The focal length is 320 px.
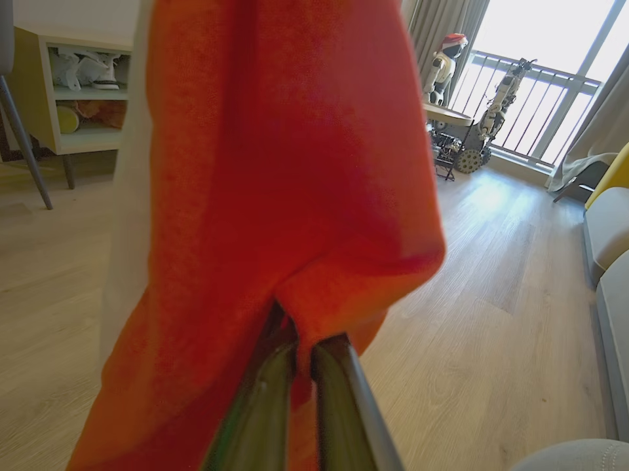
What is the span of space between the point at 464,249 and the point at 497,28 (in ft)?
9.446

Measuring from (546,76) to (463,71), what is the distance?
32.44 inches

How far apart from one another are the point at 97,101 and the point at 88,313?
987 mm

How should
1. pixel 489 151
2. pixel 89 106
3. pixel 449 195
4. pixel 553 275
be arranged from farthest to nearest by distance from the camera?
pixel 489 151 → pixel 449 195 → pixel 553 275 → pixel 89 106

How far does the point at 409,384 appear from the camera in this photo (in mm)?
781

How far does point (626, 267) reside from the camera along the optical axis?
123.5cm

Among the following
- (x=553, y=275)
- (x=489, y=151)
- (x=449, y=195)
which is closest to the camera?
(x=553, y=275)

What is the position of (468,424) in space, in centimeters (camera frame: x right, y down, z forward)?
(33.8, 41.8, 72.4)

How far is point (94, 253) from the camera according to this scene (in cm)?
89.9

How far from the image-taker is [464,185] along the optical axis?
2618mm

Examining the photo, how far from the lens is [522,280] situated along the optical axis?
140.4 cm

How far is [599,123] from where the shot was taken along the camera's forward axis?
293.4 centimetres

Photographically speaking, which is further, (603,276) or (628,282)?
(603,276)

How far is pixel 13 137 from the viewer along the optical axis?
1206mm

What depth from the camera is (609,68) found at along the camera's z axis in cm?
300.2

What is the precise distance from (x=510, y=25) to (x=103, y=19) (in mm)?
3529

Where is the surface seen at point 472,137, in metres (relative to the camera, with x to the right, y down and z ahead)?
(1.379, -0.859, 2.894)

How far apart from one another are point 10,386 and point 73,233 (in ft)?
1.753

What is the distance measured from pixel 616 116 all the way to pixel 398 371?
3.480m

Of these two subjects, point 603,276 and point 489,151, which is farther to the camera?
point 489,151

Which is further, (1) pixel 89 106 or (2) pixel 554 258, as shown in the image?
(2) pixel 554 258

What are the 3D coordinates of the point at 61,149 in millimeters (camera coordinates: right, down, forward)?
(-916, -312, 1117)

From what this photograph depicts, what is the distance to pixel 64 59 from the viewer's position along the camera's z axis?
3.531ft
